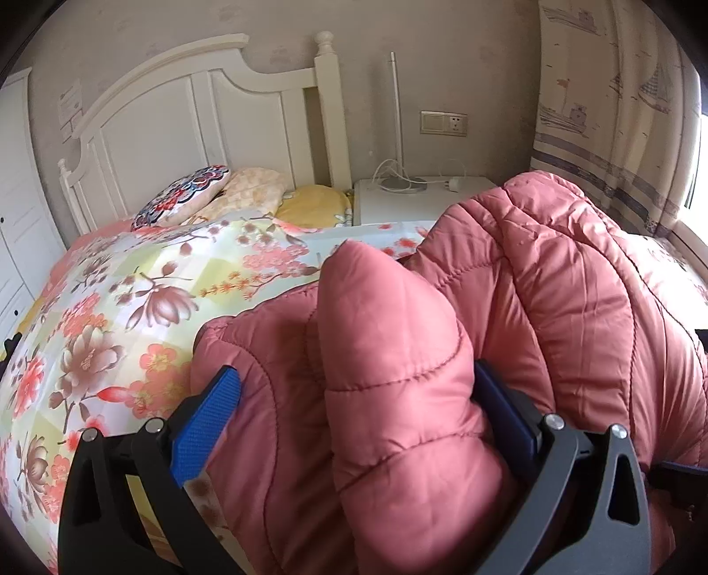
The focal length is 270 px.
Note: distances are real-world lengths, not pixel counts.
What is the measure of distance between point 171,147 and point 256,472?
1187 mm

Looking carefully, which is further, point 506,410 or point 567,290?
point 567,290

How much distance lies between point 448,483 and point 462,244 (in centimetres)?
12.7

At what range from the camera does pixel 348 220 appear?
711 mm

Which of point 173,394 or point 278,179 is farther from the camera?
point 278,179

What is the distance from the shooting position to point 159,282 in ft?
0.74

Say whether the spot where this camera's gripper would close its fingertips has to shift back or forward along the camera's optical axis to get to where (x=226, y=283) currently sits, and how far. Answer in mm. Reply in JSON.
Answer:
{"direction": "forward", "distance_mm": 121}

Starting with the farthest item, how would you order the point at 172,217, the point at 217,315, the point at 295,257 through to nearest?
the point at 172,217 > the point at 295,257 > the point at 217,315

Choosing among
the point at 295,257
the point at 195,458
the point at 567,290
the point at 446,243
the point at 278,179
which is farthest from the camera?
the point at 278,179

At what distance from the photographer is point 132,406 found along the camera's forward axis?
0.14m

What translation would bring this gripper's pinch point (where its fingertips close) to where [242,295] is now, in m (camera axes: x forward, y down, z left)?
(0.115, -0.032, 0.104)

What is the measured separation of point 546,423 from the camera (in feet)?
0.21

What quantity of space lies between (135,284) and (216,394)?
21.7 centimetres

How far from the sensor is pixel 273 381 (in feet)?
0.38

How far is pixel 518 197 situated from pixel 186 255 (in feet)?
1.03

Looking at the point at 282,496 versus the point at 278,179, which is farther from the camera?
the point at 278,179

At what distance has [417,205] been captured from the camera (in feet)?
2.35

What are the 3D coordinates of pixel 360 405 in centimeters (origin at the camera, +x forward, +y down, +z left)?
(8.6, 3.8, -0.3)

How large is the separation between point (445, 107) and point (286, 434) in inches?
40.38

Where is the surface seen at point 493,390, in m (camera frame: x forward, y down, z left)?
(0.091, 0.037, -0.054)

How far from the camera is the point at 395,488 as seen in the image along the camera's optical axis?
0.215 ft

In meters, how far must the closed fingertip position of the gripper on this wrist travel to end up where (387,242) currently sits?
0.20

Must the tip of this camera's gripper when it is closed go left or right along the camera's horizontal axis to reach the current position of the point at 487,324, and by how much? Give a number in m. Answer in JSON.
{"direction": "right", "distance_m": 0.070}

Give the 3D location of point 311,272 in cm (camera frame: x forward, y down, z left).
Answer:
(27.2, -2.0, 4.1)

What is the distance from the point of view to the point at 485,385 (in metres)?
0.10

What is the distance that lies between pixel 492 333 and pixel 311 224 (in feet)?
2.08

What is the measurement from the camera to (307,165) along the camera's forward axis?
880mm
